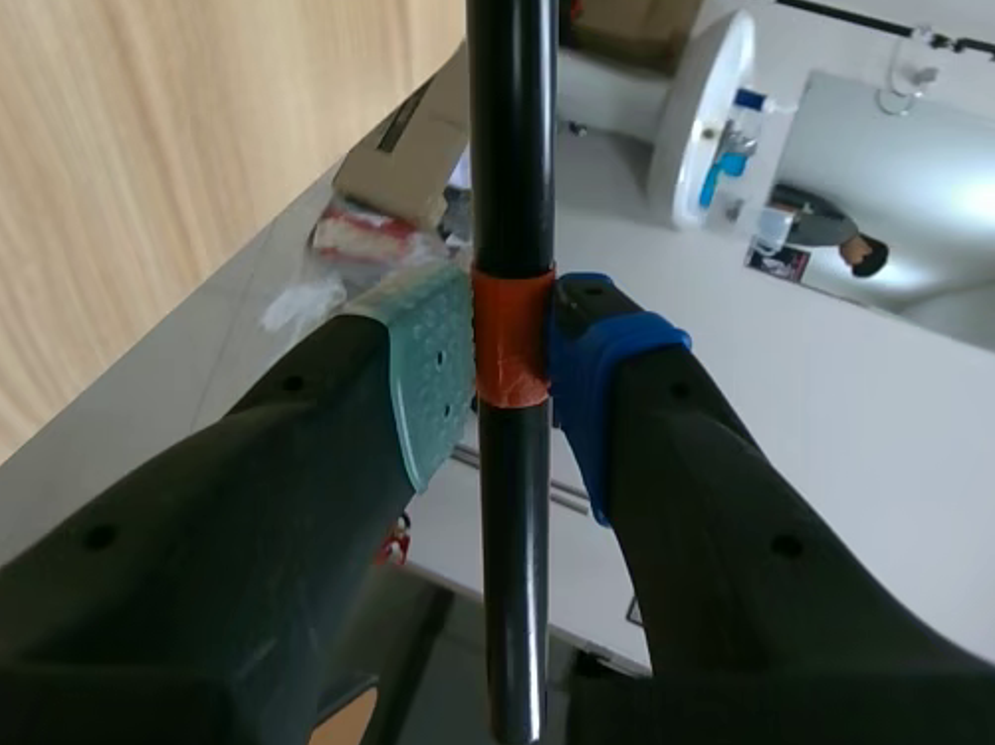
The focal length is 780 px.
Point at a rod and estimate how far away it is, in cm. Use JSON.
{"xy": [514, 102], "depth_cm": 10.8}
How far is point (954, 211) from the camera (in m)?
2.14
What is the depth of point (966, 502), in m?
2.08
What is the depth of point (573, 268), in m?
2.32
